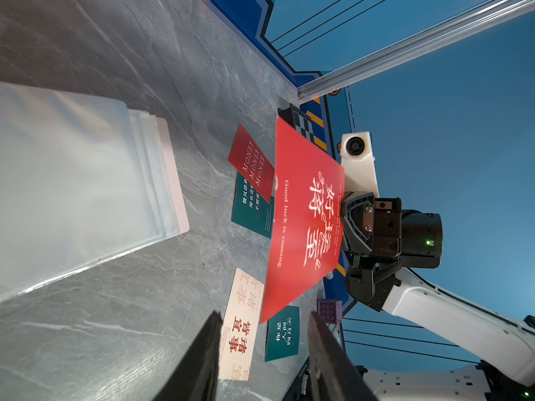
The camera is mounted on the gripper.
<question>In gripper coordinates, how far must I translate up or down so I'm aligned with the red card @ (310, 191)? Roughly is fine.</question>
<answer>The gripper should go 3 centimeters up.</answer>
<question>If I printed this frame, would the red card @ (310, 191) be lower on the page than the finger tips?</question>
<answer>Nope.</answer>
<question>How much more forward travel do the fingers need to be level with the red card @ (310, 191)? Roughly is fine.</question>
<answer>Something like 7 centimeters.</answer>
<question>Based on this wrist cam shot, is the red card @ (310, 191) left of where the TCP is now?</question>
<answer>Nope</answer>
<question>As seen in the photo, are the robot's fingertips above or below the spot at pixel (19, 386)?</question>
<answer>In the photo, the robot's fingertips are above the spot at pixel (19, 386).</answer>
